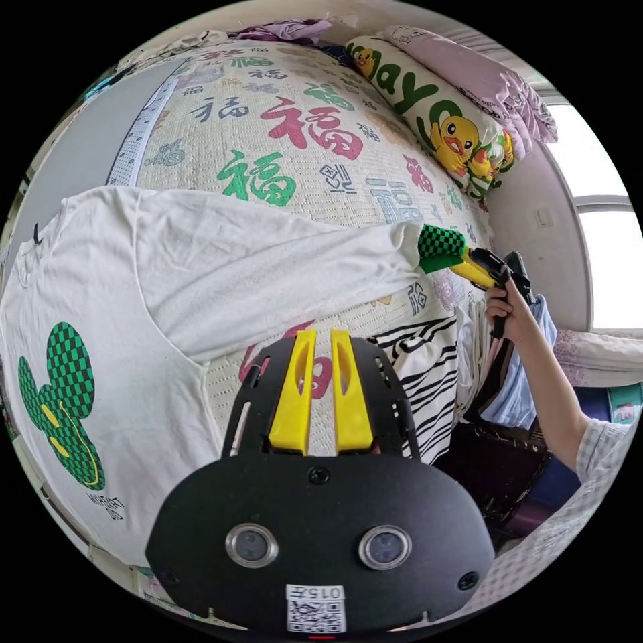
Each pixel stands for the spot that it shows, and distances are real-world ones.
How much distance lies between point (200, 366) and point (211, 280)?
12.2cm

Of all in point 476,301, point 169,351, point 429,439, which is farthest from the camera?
point 476,301

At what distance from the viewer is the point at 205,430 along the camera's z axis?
0.744ft

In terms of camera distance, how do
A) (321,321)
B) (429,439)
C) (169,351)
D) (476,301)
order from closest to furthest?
(169,351), (321,321), (429,439), (476,301)

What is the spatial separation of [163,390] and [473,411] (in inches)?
33.62

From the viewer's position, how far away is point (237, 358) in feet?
0.833

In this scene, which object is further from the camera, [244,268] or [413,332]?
[413,332]

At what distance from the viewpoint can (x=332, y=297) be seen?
311 mm

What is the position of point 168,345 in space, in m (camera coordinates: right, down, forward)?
(-0.216, 0.024, 0.206)

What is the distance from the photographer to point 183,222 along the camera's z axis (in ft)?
0.681

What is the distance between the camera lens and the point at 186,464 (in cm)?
20.3

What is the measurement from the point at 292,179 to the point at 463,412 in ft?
2.832

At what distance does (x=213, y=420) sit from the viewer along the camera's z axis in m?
0.234

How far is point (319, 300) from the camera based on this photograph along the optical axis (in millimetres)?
301

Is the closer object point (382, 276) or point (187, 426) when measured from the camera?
point (187, 426)

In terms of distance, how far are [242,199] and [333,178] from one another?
196mm

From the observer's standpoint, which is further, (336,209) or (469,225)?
(469,225)

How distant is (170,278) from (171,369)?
0.128 meters

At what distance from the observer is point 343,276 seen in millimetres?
318

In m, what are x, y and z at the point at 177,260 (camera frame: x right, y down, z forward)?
(-0.212, -0.097, 0.210)

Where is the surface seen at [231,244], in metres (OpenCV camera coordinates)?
(-0.137, -0.123, 0.241)

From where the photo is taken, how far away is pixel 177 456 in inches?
7.82

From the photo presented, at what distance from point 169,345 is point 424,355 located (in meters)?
0.425
